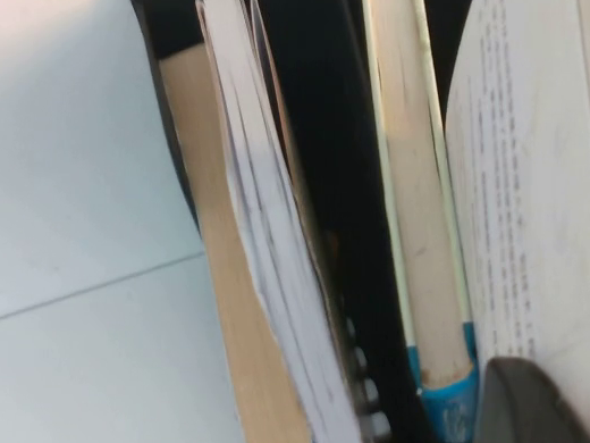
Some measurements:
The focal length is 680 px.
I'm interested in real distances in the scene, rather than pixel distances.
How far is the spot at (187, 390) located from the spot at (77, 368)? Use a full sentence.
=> The segment joining the spot at (187, 390) and the spot at (77, 368) has a length of 9.1 centimetres.
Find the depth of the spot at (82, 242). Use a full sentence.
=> Along the camera's viewing axis, the spot at (82, 242) is 49.8 centimetres out.
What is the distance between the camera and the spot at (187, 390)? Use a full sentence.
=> The range from the camera to the spot at (187, 390) is 50.4 centimetres.
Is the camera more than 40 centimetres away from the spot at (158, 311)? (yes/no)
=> yes
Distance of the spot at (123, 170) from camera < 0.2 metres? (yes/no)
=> no
